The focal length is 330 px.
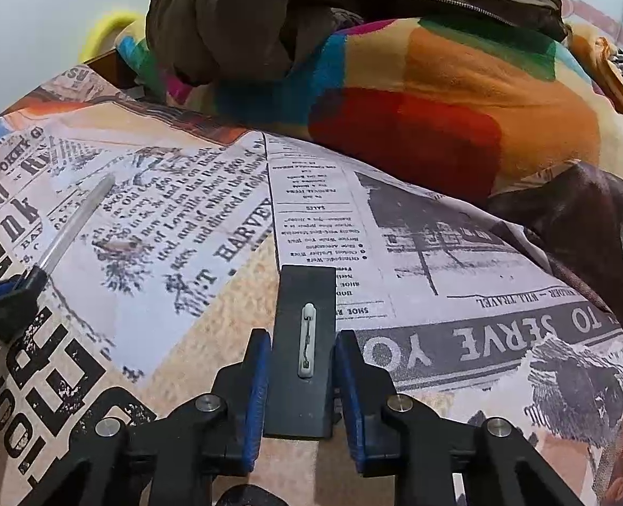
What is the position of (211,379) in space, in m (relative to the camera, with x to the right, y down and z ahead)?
(-0.039, 0.049, 0.116)

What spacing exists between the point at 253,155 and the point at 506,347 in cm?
18.7

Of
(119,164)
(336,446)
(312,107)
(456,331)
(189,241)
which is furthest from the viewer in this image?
(312,107)

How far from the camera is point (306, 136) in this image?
0.304 metres

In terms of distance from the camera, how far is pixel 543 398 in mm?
111

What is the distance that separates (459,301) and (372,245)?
52mm

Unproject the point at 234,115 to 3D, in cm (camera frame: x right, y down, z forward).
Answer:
(-8.5, -15.4, 33.7)

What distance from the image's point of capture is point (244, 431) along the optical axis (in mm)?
69

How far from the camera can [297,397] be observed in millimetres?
109

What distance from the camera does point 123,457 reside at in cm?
5.4

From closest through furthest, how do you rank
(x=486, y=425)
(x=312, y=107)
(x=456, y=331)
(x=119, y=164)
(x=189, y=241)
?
(x=486, y=425) → (x=456, y=331) → (x=189, y=241) → (x=119, y=164) → (x=312, y=107)

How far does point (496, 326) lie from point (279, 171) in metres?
0.151

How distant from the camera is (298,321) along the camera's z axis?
128 mm

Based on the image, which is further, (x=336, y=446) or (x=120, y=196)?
(x=120, y=196)

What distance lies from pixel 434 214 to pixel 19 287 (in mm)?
240

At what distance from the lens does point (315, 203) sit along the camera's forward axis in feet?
0.594

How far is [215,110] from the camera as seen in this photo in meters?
0.356

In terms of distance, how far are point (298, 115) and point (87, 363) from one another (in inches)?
10.70

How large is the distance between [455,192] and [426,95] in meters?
0.085

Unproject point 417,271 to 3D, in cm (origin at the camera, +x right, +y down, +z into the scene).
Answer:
(5.1, 0.9, 15.4)

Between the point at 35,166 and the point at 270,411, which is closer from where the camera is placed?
the point at 270,411

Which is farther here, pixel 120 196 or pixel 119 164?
pixel 119 164

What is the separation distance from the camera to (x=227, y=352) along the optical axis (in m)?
0.124
